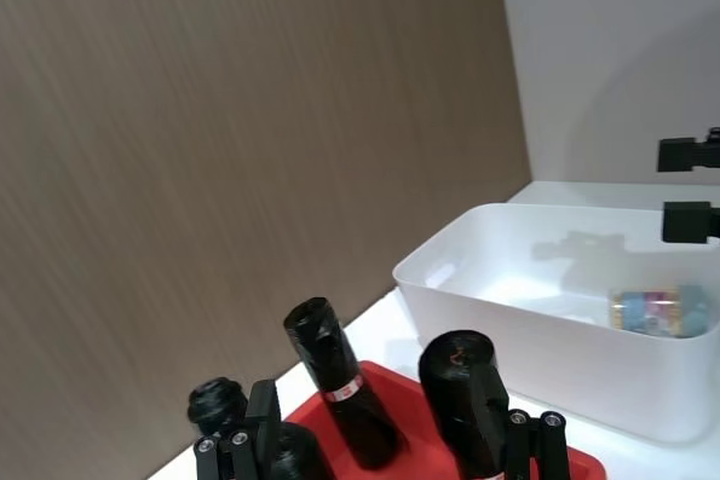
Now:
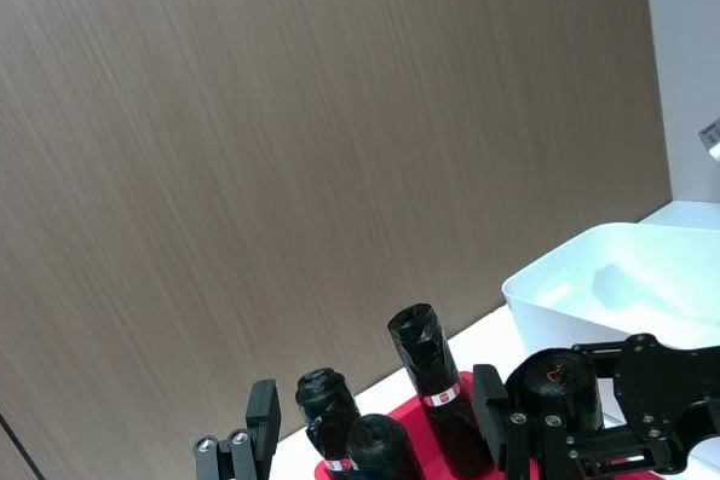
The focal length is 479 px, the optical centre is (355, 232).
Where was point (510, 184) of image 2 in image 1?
[392, 171]
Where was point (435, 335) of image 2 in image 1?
[333, 329]
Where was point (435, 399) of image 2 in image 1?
[337, 394]
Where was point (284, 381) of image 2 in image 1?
[171, 395]
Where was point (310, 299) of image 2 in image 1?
[194, 303]
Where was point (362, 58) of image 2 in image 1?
[236, 40]
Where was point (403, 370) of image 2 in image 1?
[301, 367]
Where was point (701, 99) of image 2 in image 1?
[551, 89]
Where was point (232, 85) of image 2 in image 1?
[85, 66]
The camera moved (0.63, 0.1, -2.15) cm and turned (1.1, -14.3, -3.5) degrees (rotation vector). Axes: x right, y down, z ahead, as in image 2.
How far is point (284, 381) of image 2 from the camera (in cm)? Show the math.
Match in image 1: (171, 395)
Lens distortion: small
Without the rotation = (171, 395) rotated by (-1.1, 14.3, 3.5) degrees = (289, 387)
Shift in y = 387 - 381 = 6 px, too small to triangulate
Estimated depth ≈ 56.7 cm
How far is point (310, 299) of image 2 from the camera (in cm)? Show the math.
Match in image 1: (194, 303)
Lens distortion: small
Without the rotation = (194, 303) rotated by (-1.1, 14.3, 3.5) degrees = (315, 303)
Shift in x = 315 - 310 = 5 px, too small to triangulate
Estimated depth ≈ 57.0 cm
